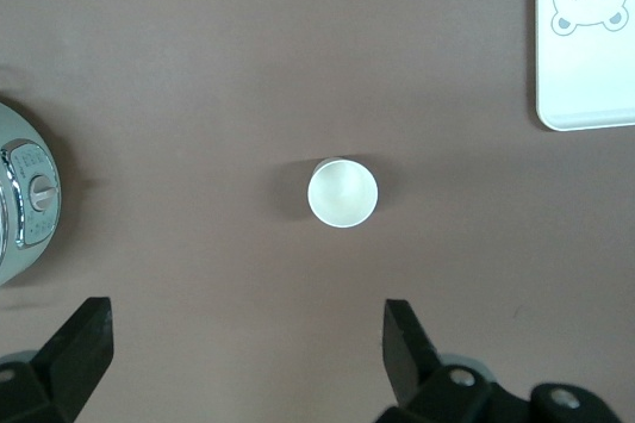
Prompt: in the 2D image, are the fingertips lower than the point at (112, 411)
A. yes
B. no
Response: B

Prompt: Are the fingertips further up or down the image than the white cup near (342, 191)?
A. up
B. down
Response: B

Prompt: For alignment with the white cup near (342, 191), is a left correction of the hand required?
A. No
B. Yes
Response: A

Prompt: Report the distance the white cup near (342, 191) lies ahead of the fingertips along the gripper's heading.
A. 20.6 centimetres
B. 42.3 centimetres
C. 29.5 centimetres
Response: B

